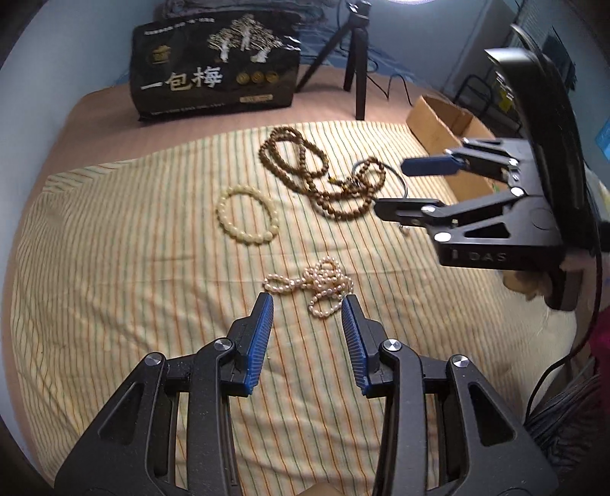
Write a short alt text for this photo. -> Grippers reach over a striped cloth with beaded jewellery laid out on it.
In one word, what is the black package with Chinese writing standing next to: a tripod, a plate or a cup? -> Tripod
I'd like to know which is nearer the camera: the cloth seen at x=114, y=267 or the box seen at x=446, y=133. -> The cloth is nearer.
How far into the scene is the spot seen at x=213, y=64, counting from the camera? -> The camera is 0.220 m from the spot seen at x=213, y=64.
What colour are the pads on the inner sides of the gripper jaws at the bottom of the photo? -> The pads are blue.
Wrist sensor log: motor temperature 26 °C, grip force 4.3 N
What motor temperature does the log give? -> 26 °C
